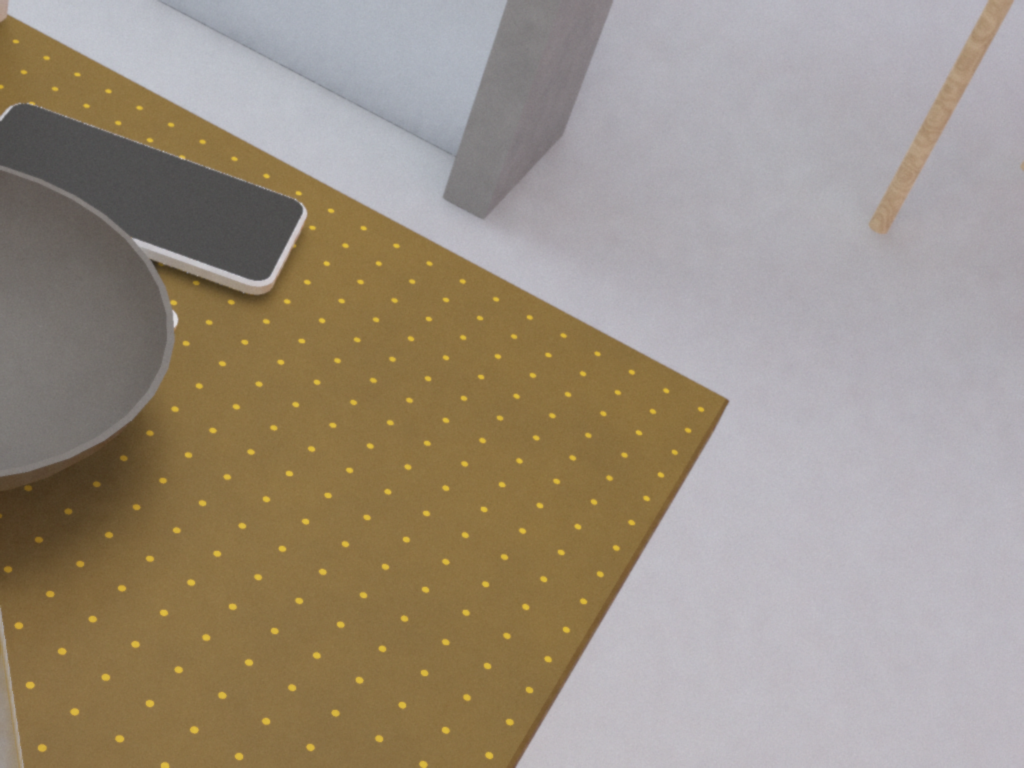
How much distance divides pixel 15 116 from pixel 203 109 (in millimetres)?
1265

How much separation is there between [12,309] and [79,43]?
1451mm

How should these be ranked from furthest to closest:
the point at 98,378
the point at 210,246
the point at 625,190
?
the point at 625,190, the point at 210,246, the point at 98,378

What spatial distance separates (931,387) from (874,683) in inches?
20.07

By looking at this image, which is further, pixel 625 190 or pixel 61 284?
pixel 625 190

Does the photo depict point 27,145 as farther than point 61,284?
Yes

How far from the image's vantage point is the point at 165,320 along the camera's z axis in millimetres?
720

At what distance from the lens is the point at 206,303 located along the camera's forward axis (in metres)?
0.81

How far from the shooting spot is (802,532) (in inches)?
73.01

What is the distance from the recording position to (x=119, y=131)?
88.8cm

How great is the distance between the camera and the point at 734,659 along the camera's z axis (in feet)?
5.55

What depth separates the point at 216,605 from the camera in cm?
68.5

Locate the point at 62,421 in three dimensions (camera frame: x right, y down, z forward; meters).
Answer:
(-0.184, 0.015, 0.715)

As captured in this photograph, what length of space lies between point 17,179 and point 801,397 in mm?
1384

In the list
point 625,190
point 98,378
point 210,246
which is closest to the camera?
point 98,378

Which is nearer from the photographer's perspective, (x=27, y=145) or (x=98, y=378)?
(x=98, y=378)

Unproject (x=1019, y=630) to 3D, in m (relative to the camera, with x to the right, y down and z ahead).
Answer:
(0.535, 0.260, 1.841)

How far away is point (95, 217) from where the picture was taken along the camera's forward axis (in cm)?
75.5

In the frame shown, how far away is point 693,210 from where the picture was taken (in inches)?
88.40

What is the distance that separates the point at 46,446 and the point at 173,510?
57 mm

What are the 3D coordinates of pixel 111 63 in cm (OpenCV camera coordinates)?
(-48.4, -38.7, 211.1)

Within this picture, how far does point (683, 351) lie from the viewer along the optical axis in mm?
2024

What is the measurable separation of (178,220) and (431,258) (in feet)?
0.43
